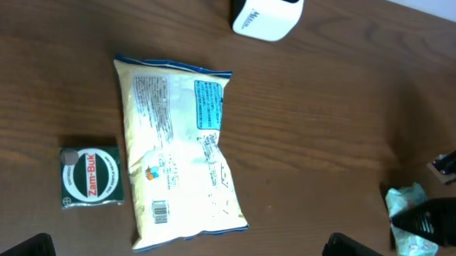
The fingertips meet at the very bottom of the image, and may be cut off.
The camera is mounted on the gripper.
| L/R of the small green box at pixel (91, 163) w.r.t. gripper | Left |
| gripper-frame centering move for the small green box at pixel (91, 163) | Left by 100 millimeters, then down by 70 millimeters |
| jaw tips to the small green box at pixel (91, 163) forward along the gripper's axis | 188 millimeters |
